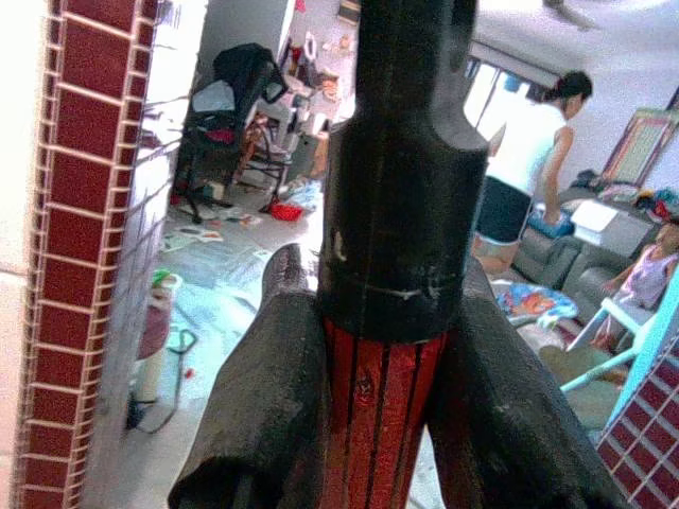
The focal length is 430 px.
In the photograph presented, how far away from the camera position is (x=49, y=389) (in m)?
0.428

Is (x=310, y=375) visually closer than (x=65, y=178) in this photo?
Yes

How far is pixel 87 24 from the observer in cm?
30.6

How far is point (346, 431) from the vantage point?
0.075 meters

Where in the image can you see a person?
(515, 159)

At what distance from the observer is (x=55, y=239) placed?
36.6 cm

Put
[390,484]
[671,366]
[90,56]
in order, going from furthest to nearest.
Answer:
[671,366], [90,56], [390,484]

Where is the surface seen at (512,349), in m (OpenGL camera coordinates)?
(0.025, -0.013, -0.061)

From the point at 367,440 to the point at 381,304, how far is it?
30mm

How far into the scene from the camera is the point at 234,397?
0.057m

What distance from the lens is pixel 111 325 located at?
41.7 cm

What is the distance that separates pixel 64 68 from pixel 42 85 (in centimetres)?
2.8

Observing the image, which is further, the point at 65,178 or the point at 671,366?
the point at 671,366

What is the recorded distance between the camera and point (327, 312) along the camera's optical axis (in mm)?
68

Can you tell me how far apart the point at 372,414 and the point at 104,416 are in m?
0.518

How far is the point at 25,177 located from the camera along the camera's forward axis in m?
0.357

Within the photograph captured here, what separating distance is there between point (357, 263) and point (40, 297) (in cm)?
42.7

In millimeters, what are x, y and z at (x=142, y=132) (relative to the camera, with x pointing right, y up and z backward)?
(-159, 102, -345)
